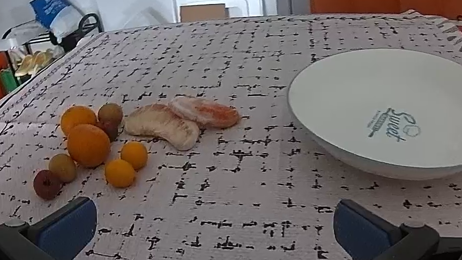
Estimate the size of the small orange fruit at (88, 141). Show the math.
Physical size ≈ 4.0 cm
Endpoints: (88, 124), (88, 167)
Size in pixels = 167 - 124 = 43 px
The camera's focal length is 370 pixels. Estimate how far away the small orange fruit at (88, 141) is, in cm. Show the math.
Depth = focal length · physical size / size in pixels = 370 · 4.0 / 43 = 34.4 cm
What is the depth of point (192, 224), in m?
0.255
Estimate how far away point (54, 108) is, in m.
0.442
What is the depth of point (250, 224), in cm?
24.8
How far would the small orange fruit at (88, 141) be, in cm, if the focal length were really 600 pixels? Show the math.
Depth = focal length · physical size / size in pixels = 600 · 4.0 / 43 = 55.8 cm
